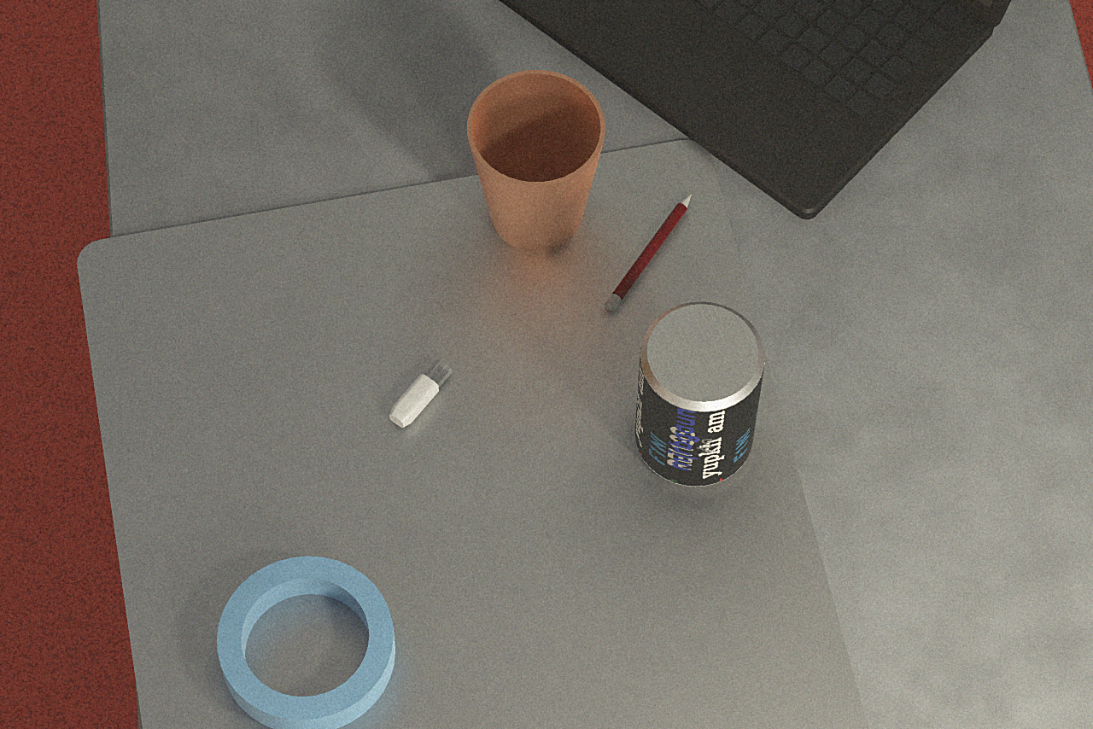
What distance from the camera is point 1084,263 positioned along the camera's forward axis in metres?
1.778

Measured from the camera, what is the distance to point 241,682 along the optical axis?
63.41 inches

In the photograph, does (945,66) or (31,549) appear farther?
(31,549)

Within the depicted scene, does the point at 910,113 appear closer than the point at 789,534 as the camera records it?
No

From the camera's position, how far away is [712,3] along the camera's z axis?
1.859 m

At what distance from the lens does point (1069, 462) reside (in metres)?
1.709

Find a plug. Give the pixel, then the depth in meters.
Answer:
[419, 393], 1.715 meters

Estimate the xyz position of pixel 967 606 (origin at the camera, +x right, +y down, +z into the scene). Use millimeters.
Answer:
(256, 147, 1663)

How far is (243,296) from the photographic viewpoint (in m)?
1.762

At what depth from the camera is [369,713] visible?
1.627 meters

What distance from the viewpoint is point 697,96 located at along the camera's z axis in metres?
1.825

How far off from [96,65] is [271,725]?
1.321m

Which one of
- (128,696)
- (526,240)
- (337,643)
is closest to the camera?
(337,643)

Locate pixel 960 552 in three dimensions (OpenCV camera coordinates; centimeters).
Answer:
(25.4, 11.6, 168.0)

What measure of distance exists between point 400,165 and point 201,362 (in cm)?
19.4

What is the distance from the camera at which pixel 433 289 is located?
5.790 ft

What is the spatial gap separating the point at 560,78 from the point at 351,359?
223mm

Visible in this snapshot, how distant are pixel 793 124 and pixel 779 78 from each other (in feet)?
0.124
